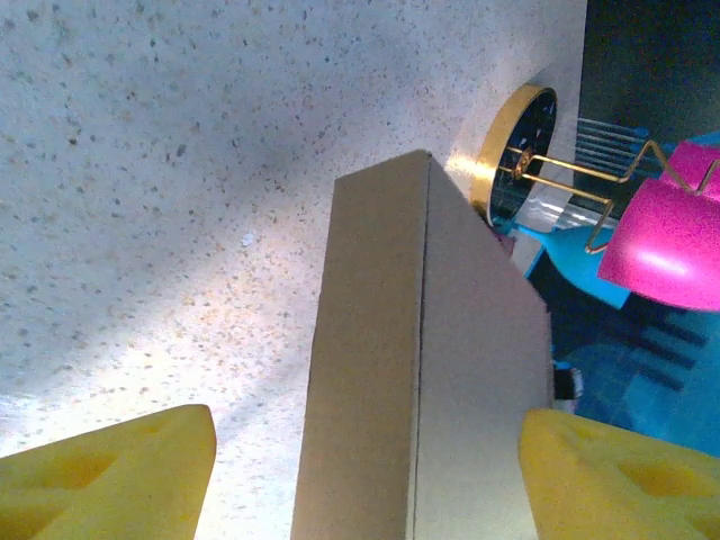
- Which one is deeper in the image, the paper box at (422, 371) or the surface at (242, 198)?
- the surface at (242, 198)
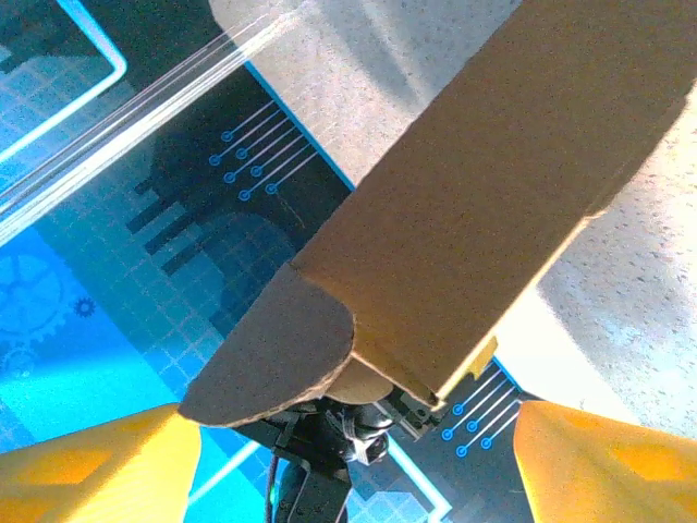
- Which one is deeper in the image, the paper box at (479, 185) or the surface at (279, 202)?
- the surface at (279, 202)
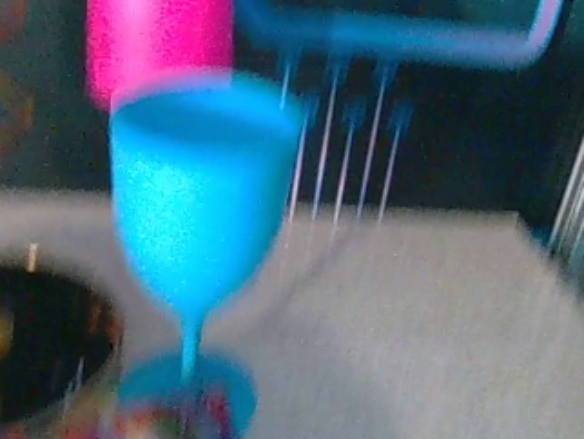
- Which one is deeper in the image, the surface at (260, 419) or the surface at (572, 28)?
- the surface at (572, 28)
